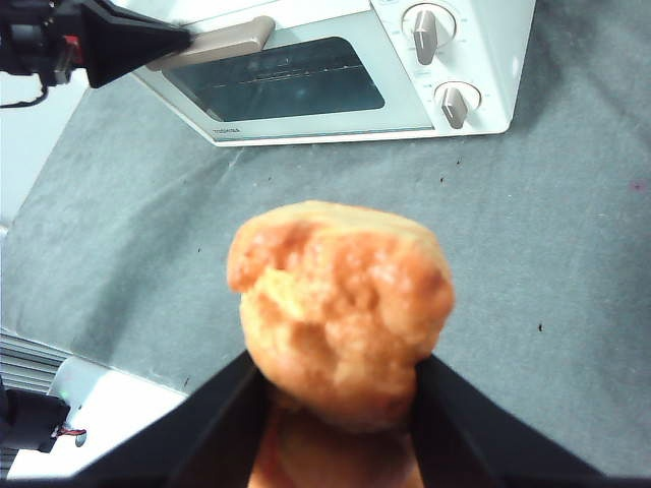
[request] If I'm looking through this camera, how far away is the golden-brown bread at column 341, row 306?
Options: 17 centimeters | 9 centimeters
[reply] 9 centimeters
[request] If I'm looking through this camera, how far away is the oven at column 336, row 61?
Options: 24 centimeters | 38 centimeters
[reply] 38 centimeters
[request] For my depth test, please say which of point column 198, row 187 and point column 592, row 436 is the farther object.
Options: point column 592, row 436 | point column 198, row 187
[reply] point column 198, row 187
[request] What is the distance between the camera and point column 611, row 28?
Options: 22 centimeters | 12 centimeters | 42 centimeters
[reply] 42 centimeters
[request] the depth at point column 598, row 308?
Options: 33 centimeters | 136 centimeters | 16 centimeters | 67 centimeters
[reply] 33 centimeters
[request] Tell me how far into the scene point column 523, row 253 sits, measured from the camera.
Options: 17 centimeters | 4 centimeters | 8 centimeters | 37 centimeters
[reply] 37 centimeters
